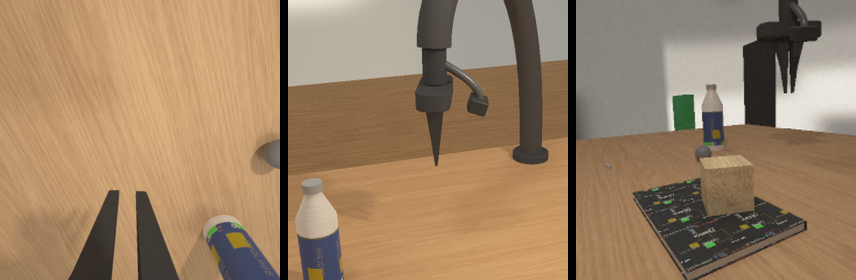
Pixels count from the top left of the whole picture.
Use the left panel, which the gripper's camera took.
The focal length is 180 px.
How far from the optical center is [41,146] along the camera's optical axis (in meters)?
0.257

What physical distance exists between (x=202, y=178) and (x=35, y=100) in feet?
0.879

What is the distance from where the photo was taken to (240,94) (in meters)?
0.243

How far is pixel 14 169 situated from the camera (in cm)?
26.9

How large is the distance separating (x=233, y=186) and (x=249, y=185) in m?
0.025

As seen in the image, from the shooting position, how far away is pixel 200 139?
10.31 inches

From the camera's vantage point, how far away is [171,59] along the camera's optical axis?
8.92 inches

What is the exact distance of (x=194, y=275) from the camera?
351mm

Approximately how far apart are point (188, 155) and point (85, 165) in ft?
0.512

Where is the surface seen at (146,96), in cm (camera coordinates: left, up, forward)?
(-0.7, 5.8, 24.0)

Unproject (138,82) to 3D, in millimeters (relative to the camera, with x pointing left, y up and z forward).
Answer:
(3, 76, 233)

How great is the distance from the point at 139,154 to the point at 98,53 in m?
0.147

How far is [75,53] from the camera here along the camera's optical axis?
21.9 centimetres

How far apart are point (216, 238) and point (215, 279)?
5.69 inches

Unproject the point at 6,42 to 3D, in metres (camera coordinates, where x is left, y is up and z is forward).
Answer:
(0.169, 0.123, 0.211)

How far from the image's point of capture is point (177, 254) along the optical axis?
333mm

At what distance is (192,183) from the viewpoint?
285 mm

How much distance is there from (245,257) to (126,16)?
329 mm
